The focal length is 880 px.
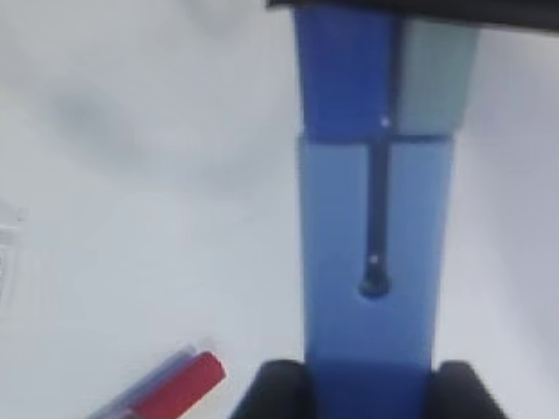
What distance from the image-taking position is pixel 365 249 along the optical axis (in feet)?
0.315

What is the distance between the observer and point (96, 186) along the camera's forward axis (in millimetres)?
304

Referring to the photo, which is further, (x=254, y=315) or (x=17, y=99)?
(x=254, y=315)

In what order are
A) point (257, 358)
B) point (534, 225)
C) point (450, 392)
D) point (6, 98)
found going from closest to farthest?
point (450, 392), point (6, 98), point (257, 358), point (534, 225)

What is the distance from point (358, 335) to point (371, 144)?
0.024m

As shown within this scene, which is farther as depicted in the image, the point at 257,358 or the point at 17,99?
the point at 257,358

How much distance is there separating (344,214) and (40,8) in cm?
23.5

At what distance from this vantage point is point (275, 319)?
332 millimetres

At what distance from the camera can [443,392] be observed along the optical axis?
0.346 ft

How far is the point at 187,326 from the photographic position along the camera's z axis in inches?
12.34

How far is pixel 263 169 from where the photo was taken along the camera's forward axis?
338mm

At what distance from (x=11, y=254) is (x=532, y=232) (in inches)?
9.28

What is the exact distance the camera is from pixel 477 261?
0.387 meters

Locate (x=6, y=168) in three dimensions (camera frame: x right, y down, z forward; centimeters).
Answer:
(-8.6, -1.3, 29.0)

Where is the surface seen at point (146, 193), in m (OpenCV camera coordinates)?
(-0.046, -0.006, 0.312)

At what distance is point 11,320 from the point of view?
284 millimetres

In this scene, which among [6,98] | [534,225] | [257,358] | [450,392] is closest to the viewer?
[450,392]

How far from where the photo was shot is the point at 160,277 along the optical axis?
1.020 feet

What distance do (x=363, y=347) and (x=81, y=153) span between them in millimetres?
217

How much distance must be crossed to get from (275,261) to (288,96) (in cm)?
6.6

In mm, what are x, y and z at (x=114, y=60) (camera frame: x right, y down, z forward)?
(-57, -52, 313)

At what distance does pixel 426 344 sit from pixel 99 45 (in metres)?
0.233

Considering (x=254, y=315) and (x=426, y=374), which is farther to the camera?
(x=254, y=315)
